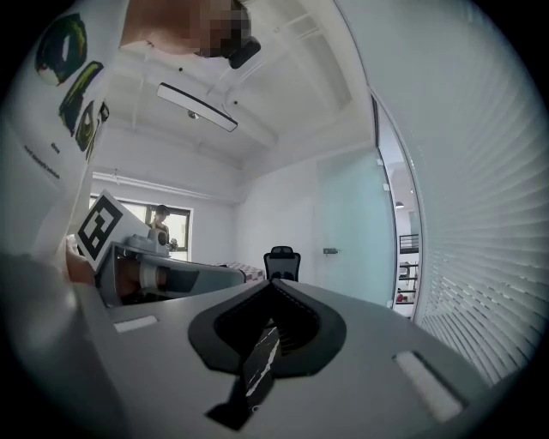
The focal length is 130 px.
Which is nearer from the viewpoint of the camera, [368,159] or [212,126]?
[368,159]

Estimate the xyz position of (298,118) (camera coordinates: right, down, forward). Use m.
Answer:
(0.481, -2.012, 2.225)

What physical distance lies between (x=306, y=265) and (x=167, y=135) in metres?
3.667

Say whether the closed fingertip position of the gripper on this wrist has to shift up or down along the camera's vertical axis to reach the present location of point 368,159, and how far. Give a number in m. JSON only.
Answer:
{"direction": "up", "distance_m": 0.831}

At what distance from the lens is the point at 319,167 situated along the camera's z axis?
186.9 cm

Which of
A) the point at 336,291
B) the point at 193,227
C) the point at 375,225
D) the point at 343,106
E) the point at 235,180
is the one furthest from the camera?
the point at 235,180

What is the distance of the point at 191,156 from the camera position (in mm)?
2419

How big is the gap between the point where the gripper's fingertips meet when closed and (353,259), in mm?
1726

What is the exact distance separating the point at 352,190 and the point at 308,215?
2.371 feet

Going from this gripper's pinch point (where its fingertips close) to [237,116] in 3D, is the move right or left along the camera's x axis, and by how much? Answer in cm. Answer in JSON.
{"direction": "left", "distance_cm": 66.1}

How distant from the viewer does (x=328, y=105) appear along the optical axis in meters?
1.844

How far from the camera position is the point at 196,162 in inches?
98.61

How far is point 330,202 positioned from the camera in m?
1.715

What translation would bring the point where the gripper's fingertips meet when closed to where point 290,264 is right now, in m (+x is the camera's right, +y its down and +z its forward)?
(0.229, 0.592, 1.622)

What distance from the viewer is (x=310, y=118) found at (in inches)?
84.44

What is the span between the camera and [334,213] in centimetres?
166.8

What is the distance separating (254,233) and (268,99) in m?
2.555

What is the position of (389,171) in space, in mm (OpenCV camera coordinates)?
(1480, -607, 1294)

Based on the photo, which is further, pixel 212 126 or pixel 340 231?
pixel 212 126

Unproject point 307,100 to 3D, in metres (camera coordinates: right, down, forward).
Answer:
(0.600, -2.124, 1.830)

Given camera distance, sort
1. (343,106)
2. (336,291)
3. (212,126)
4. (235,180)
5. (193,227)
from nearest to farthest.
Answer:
(336,291) < (343,106) < (212,126) < (193,227) < (235,180)

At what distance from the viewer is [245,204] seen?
291.5 centimetres

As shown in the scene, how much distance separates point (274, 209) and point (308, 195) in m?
0.702

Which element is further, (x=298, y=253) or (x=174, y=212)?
(x=174, y=212)

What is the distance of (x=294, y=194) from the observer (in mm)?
2123

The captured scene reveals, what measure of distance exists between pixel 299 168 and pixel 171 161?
2.535m

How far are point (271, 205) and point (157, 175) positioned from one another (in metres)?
2.307
